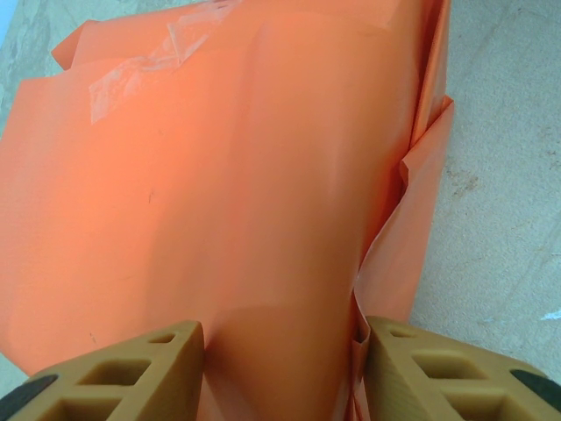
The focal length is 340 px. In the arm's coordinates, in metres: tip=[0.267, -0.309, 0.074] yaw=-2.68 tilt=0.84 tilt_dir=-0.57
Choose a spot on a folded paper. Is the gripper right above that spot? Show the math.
Folded paper: at (220, 176)
Spot straight below the gripper: (279, 333)
Gap right in the picture ≈ -0.011 m
Gap up in the picture ≈ 0.042 m
Picture right, in the arm's axes = (cos(yaw), sin(yaw)) = (cos(-2.68), sin(-2.68)) = (-0.895, -0.445)
Picture up, in the arm's axes = (-sin(yaw), cos(yaw)) = (0.445, -0.895)
Move = gap right × picture right + gap up × picture up = -0.011 × (-0.895, -0.445) + 0.042 × (0.445, -0.895) = (0.029, -0.033) m
Target = tip + move = (0.267, -0.309) + (0.029, -0.033) = (0.296, -0.342) m
Distance to move = √(0.029² + (-0.033)²) = 0.044 m
Lined up (within 0.02 m)? 0.044 ≥ 0.02, so no
